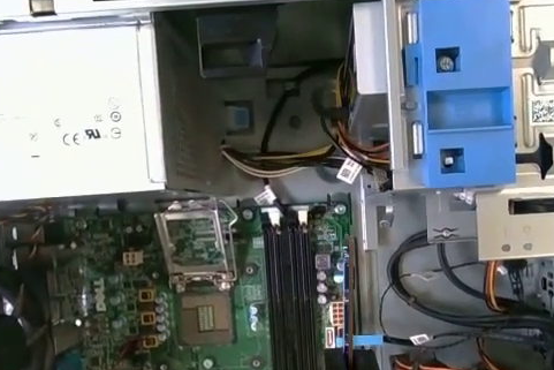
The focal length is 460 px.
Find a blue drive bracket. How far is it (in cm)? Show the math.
Pixel: (458, 61)
Edge pixels: (418, 92), (511, 89)
Apparent size = √((511 − 418)² + (92 − 89)²) = 93 px
Physical size ≈ 4.1 cm
Distance = focal length × physical size ÷ apparent size = 460 × 4.1 ÷ 93 = 20.3 cm
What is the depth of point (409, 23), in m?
0.200
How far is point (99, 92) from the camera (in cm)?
20.9
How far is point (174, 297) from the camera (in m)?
0.360
